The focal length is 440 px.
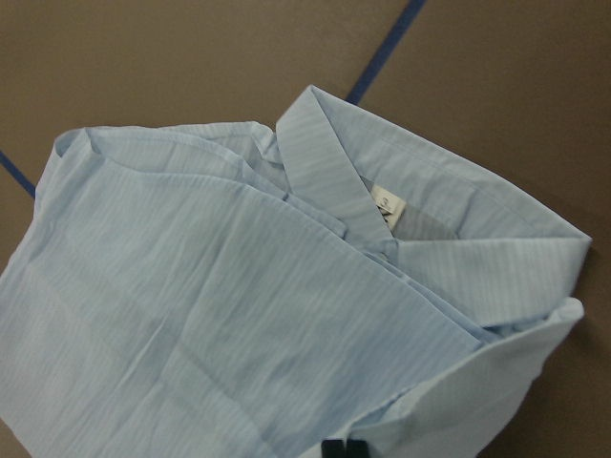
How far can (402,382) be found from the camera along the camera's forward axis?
0.940ft

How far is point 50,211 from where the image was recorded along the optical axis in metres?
0.415

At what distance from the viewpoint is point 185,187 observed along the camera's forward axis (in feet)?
1.167

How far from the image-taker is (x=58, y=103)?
1.366ft

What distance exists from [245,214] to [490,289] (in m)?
0.176

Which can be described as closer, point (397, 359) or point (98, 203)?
point (397, 359)

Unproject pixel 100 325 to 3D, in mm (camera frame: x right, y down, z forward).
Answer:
(-179, 86, 384)

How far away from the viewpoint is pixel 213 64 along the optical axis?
0.352 m

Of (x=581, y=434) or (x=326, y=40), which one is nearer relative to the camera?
(x=581, y=434)

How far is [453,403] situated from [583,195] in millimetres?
149

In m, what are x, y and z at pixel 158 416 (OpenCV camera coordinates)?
(-0.118, 0.150, 0.350)

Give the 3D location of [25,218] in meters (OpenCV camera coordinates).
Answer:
(-0.274, -0.009, 0.429)

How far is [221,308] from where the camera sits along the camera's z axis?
33.6 cm

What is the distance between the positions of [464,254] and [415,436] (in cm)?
12.8

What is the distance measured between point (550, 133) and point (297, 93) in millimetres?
168

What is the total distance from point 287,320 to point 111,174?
208mm

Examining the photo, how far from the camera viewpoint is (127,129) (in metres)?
0.382

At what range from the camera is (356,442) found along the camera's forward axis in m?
0.157

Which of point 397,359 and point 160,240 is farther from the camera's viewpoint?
point 160,240

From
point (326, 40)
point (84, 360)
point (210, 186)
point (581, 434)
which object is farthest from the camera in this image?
point (84, 360)

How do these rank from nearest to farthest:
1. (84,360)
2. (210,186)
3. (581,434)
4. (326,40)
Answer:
(581,434), (326,40), (210,186), (84,360)

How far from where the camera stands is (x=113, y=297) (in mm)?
380

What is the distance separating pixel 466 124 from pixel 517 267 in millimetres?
94
